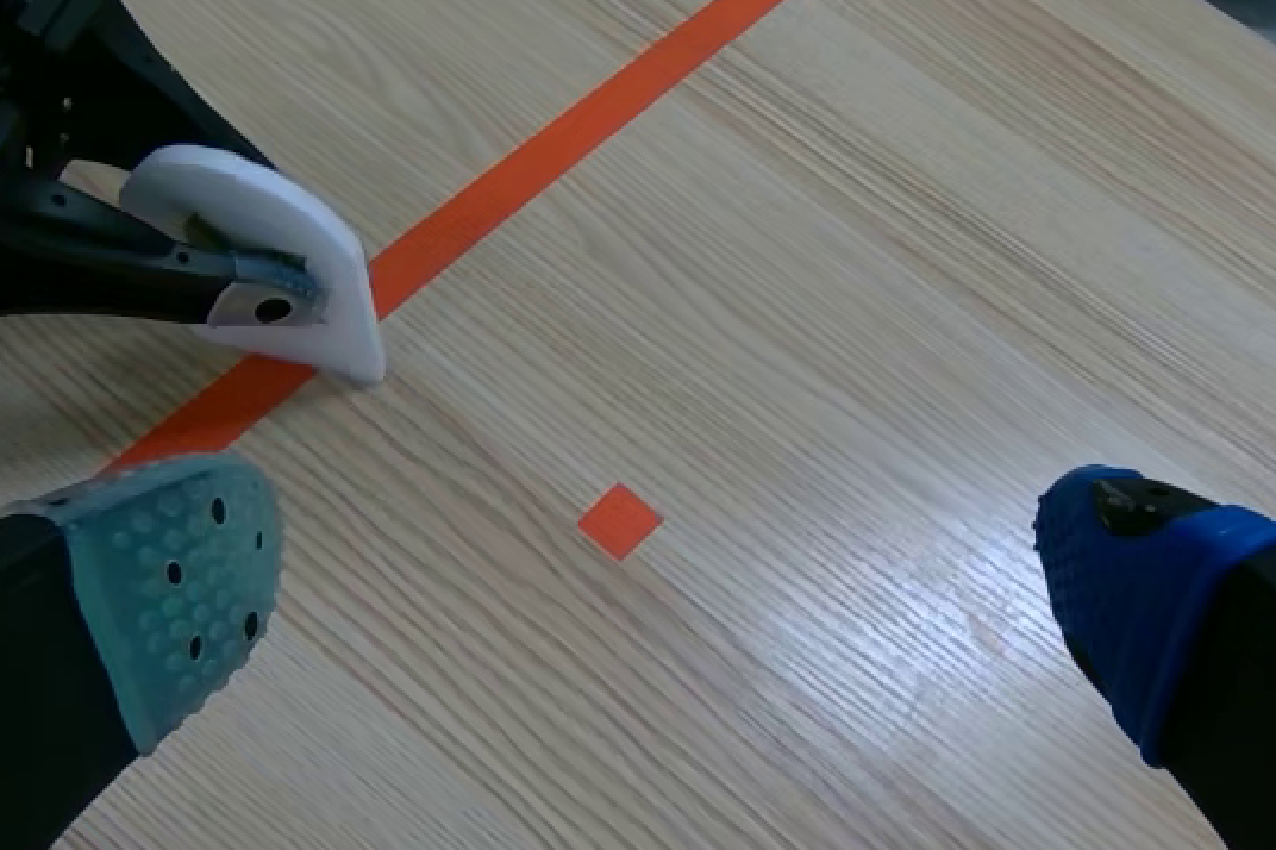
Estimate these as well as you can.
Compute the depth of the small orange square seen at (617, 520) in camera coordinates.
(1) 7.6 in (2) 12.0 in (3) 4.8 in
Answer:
2
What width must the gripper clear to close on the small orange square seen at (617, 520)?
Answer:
0.8 in
